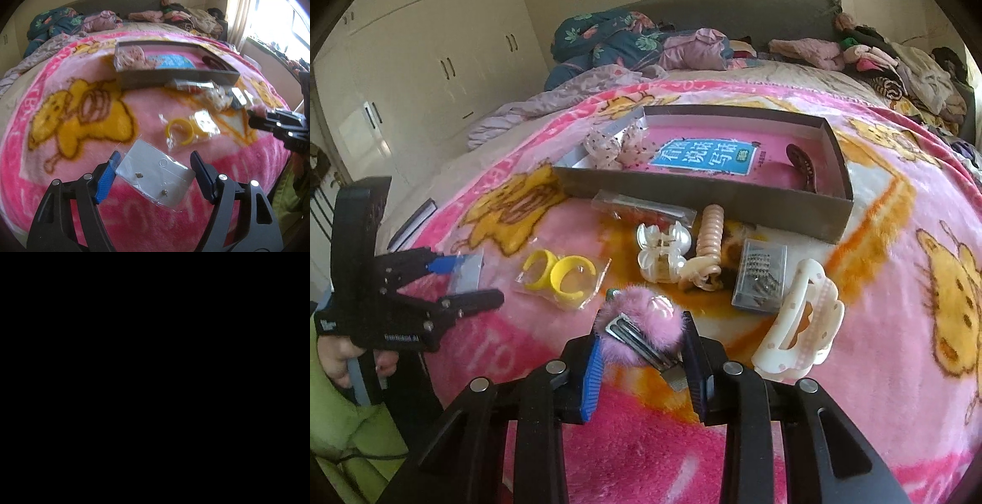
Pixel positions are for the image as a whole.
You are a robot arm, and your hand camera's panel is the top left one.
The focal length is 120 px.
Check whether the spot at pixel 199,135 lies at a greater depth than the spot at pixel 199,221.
yes
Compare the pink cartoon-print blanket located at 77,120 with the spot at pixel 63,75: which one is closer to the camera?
the pink cartoon-print blanket located at 77,120
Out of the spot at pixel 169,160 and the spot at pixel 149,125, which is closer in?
the spot at pixel 169,160
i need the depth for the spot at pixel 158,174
95 millimetres
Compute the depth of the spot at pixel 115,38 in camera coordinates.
461 millimetres
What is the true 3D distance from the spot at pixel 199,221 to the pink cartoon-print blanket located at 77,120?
212 millimetres
